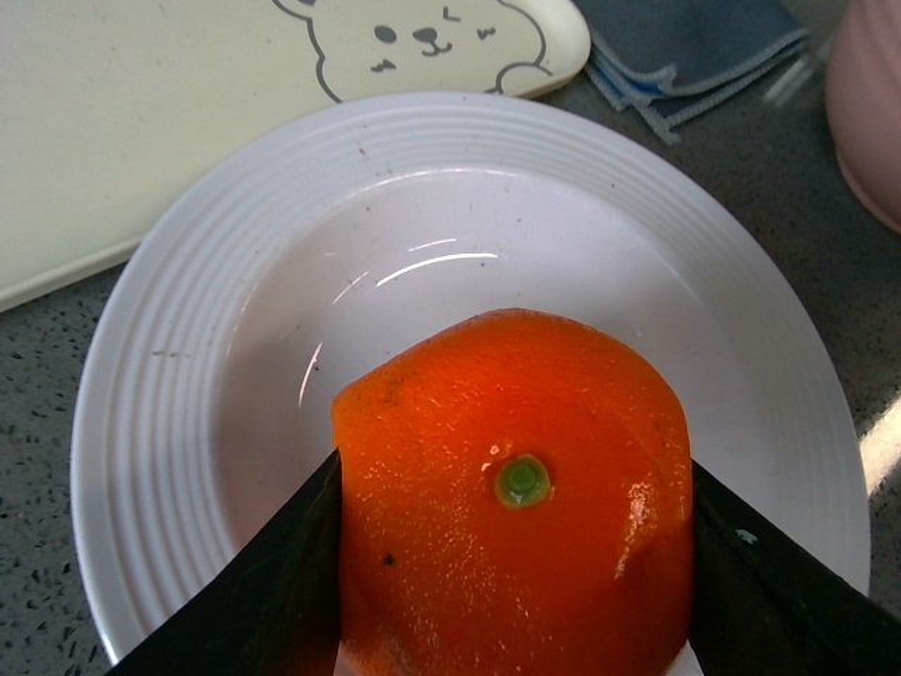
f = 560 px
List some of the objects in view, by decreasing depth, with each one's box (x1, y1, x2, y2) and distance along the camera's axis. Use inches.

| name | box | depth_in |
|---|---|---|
| blue cloth | [574, 0, 808, 144] | 10.3 |
| pink vase | [825, 0, 901, 231] | 8.7 |
| cream cutting board | [0, 0, 590, 311] | 7.6 |
| white plate | [72, 93, 869, 661] | 6.7 |

